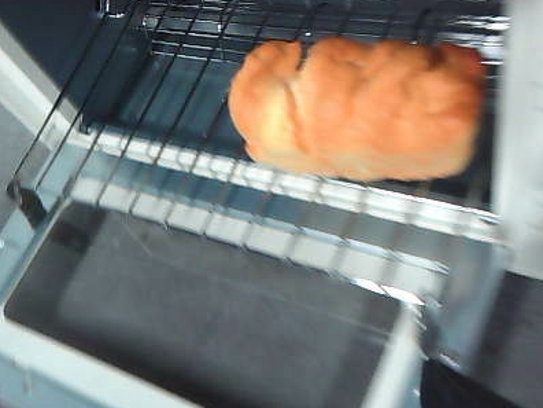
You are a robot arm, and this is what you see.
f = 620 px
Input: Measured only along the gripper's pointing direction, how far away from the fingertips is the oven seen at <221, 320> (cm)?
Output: About 21.4 centimeters.
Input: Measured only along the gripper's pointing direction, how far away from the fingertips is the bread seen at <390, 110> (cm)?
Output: About 13.0 centimeters.
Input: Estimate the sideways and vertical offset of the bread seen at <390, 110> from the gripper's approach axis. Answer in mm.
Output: Right: 68 millimeters, then up: 31 millimeters.
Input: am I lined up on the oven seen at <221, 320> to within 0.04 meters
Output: No.
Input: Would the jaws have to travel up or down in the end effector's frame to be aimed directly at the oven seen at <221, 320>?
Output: Down.
